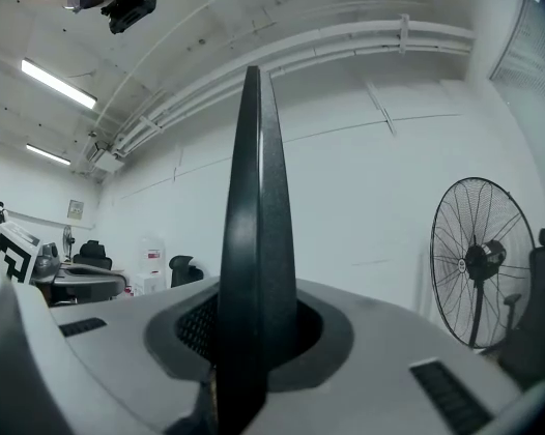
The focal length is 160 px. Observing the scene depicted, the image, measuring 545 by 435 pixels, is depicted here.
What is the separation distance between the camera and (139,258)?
1.529 metres

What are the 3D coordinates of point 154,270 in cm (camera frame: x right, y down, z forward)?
(-143.7, 70.7, 159.7)

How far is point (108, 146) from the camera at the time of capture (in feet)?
6.605

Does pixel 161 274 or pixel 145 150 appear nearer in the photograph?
pixel 161 274

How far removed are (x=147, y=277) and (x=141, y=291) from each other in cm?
21.3

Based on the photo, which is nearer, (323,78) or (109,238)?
(323,78)

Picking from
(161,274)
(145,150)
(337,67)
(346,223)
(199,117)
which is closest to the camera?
(346,223)

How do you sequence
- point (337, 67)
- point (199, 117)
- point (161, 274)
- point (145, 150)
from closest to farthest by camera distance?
1. point (337, 67)
2. point (161, 274)
3. point (199, 117)
4. point (145, 150)

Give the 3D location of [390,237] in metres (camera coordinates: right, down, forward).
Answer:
(0.826, 0.154, 0.993)

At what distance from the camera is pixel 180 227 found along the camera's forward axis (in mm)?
1689

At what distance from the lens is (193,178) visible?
1731mm

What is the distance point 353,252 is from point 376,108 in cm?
126.3

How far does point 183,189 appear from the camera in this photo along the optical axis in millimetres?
1769

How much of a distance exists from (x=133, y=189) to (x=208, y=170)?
2.158m

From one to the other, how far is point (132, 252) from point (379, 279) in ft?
10.883

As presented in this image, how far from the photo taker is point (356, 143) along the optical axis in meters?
1.147

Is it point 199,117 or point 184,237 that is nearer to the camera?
point 184,237

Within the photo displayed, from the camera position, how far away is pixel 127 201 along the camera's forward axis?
7.825ft

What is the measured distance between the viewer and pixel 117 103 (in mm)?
1554

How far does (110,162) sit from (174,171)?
7.344ft

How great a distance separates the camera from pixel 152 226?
191.7 cm

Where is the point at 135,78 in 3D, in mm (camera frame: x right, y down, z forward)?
(-2091, -2167, 1306)

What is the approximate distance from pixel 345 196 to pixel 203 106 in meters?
1.739
